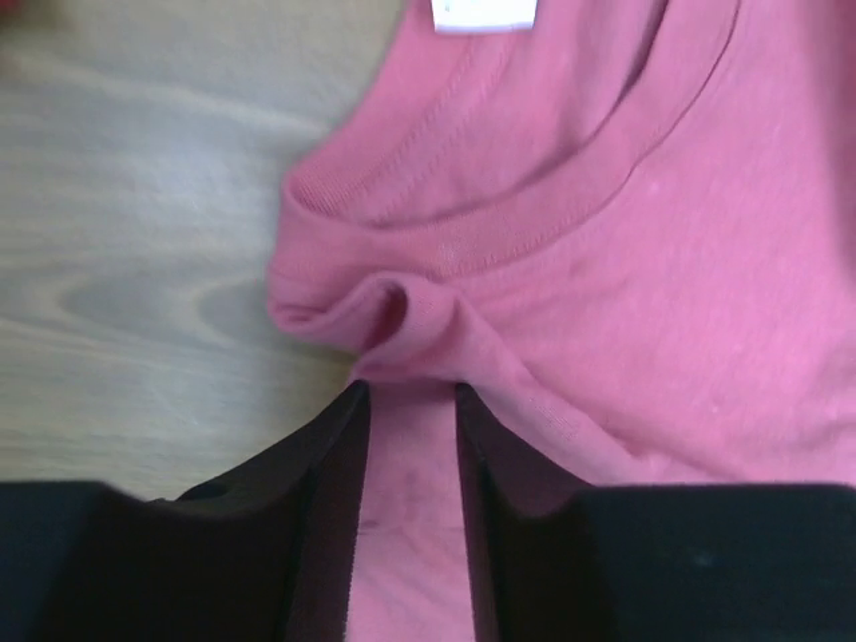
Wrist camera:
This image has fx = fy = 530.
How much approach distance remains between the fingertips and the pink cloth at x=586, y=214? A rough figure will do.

38 mm

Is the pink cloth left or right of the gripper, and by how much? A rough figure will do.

Right by 50 mm

